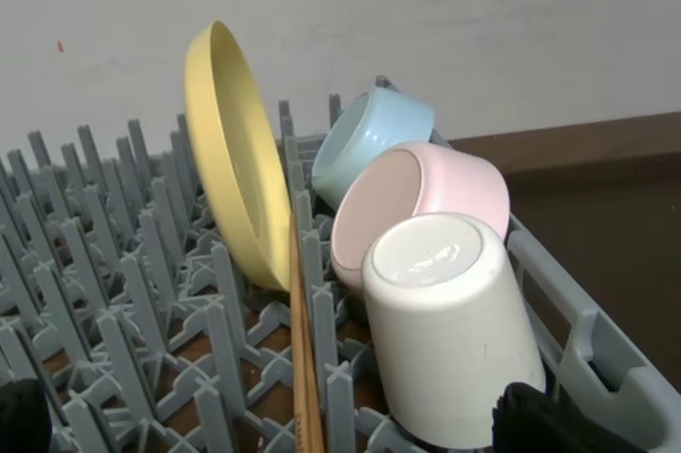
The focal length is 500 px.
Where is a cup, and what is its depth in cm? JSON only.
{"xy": [448, 320], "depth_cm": 18.4}
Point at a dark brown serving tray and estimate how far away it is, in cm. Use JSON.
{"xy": [646, 221], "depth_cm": 41.7}
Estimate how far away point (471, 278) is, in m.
0.18
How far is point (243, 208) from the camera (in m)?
0.26
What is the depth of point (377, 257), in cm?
20.8
